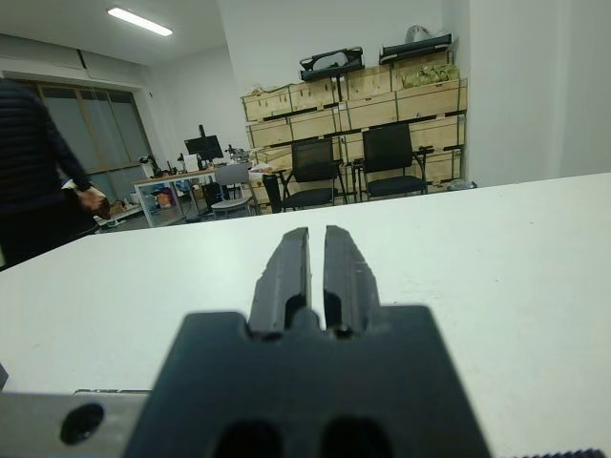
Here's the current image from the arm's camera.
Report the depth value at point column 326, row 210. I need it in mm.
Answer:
632 millimeters.
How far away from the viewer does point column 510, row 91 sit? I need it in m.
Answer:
2.077 meters.
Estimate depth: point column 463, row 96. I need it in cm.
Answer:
224.8 centimeters.
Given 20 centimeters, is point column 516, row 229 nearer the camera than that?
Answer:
No.
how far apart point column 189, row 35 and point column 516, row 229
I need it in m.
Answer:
4.743 meters.
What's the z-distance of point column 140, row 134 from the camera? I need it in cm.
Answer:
482.5 centimeters.
